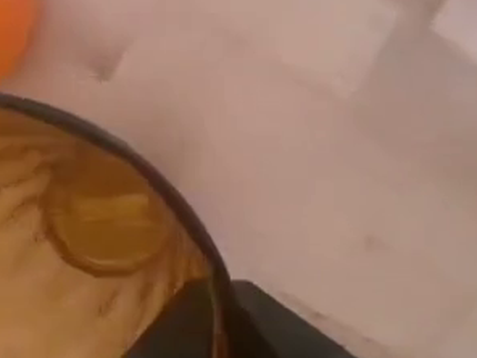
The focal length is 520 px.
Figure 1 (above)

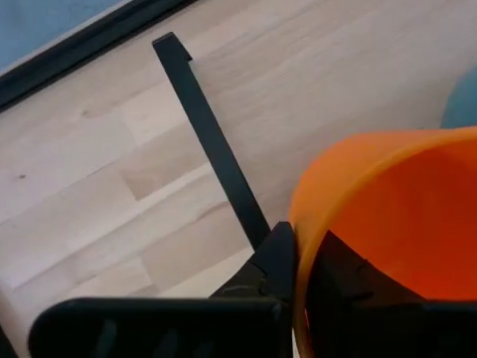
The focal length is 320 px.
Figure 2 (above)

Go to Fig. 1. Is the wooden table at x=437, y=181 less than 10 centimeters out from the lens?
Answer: Nope.
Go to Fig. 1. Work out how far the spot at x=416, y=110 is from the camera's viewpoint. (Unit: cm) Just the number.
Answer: 25.8
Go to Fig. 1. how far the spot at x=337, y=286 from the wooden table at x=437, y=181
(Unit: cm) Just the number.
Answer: 7.0
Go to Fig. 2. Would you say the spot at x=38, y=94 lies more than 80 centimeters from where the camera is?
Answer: Nope.
